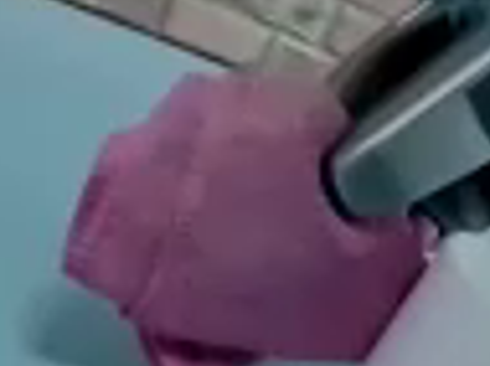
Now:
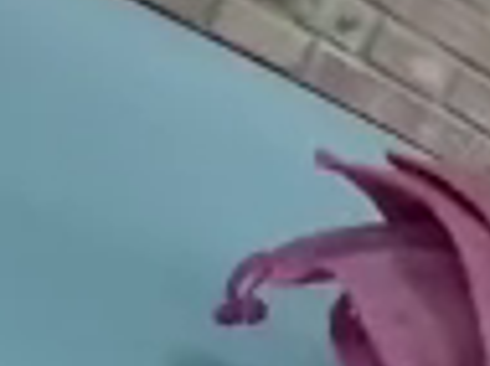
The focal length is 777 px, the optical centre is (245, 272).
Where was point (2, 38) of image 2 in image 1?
out of view
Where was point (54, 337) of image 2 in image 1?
out of view
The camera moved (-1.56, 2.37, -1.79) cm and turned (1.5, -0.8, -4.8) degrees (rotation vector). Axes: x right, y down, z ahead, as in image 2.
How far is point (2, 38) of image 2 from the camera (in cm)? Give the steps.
Match in image 1: out of view, so can't triangulate
Depth ≈ 44.5 cm
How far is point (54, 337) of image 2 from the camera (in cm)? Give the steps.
Match in image 1: out of view, so can't triangulate
Depth ≈ 22.7 cm
